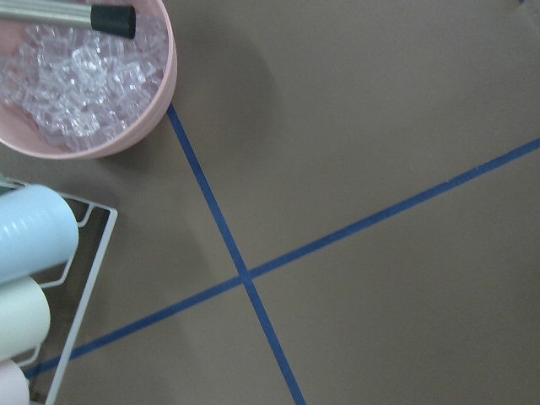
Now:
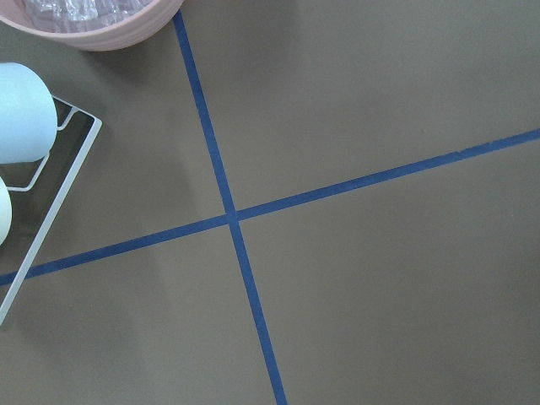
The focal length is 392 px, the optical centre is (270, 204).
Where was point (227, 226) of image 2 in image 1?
[242, 285]
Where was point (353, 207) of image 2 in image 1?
[355, 250]
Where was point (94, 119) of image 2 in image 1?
[110, 211]
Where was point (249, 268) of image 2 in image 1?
[268, 322]
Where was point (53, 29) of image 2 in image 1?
[65, 144]
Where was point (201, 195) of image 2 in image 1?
[214, 261]
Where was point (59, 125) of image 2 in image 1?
[80, 222]
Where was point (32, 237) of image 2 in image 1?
[72, 323]
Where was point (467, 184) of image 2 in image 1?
[461, 210]
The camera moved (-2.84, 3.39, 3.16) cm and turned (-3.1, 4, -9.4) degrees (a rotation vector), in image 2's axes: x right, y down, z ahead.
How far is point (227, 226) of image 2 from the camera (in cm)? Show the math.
Same point in image 1: (242, 285)
Lens distortion: small
With the camera's turn undone = (242, 285) rotated by (3.1, -4, 9.4) degrees = (204, 256)
Disparity in y = 256 − 226 = 30 px
Pixels from centre = 256 − 204 = 52 px
Depth = (focal length × move down − pixels from centre × move ahead) ÷ disparity = (392 × 3.39 − 52 × 3.16) ÷ 30 = (1328.88 − 164.32) ÷ 30 = 1164.56 ÷ 30 = 38.8 cm
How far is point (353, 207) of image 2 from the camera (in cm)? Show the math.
Same point in image 1: (355, 250)
Lens distortion: small
With the camera's turn undone = (355, 250) rotated by (3.1, -4, 9.4) degrees = (320, 239)
Disparity in x = 320 − 353 = -33 px
Pixels from centre = 320 − 270 = 50 px
Depth = (focal length × move right − pixels from centre × move ahead) ÷ disparity = (392 × (-2.84) − 50 × 3.16) ÷ (-33) = (-1113.28 − 158) ÷ (-33) = -1271.28 ÷ (-33) = 38.5 cm
